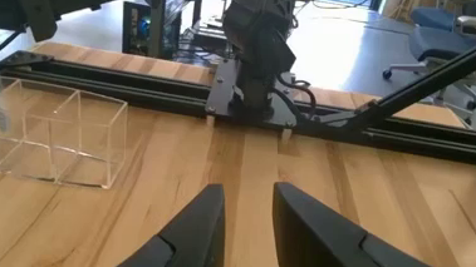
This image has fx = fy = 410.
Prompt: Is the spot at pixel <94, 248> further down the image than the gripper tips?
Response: yes

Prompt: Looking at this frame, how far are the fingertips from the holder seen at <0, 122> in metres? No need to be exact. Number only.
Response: 0.39

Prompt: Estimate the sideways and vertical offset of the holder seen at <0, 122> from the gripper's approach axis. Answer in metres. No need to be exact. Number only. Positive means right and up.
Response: -0.23, -0.09

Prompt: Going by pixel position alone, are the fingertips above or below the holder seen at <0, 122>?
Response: below

